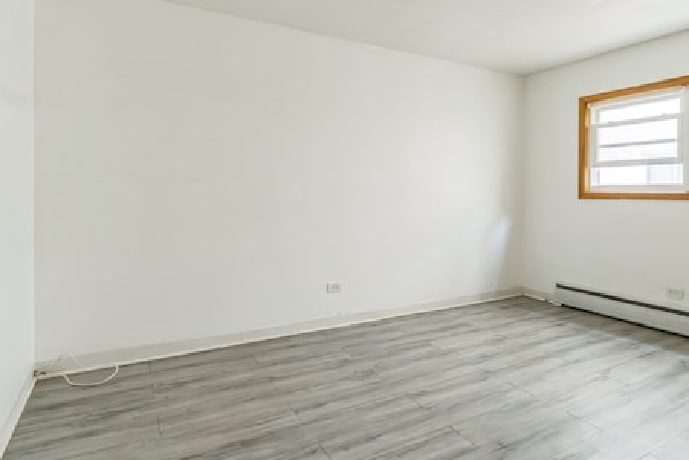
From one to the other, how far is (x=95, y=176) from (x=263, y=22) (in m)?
1.81

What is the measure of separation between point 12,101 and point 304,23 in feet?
7.02

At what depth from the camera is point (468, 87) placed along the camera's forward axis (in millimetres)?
4599

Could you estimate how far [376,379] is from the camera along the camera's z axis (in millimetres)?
2877

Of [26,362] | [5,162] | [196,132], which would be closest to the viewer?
[5,162]

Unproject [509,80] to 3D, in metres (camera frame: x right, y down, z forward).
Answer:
(2.13, -1.92, 4.88)

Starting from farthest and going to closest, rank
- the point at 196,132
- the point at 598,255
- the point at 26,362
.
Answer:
the point at 598,255 → the point at 196,132 → the point at 26,362

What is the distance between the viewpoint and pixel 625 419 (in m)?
2.24

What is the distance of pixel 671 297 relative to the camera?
3.61m

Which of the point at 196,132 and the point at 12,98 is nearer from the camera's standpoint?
the point at 12,98

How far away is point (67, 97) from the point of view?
3.00 metres

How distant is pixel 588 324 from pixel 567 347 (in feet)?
2.67

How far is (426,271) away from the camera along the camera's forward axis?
14.8 feet

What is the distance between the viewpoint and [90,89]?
3047mm

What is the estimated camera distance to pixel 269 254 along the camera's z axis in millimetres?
3713

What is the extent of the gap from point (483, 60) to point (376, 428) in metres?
3.93

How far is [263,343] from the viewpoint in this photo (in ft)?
11.9

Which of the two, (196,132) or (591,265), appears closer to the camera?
(196,132)

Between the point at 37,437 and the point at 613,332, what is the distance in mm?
4327

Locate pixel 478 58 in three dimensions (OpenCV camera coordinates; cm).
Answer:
(153, -194, 433)

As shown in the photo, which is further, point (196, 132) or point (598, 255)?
point (598, 255)

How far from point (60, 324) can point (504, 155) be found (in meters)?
4.67

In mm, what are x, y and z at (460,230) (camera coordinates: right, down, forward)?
(1396, -7, 4683)
